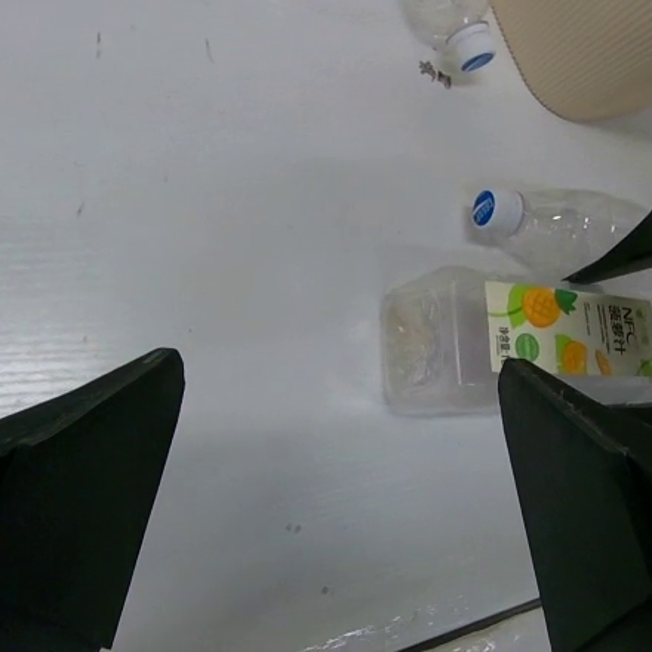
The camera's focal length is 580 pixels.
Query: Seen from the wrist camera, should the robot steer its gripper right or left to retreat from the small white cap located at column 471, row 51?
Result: Left
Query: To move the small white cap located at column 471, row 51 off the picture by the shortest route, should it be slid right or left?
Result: Right
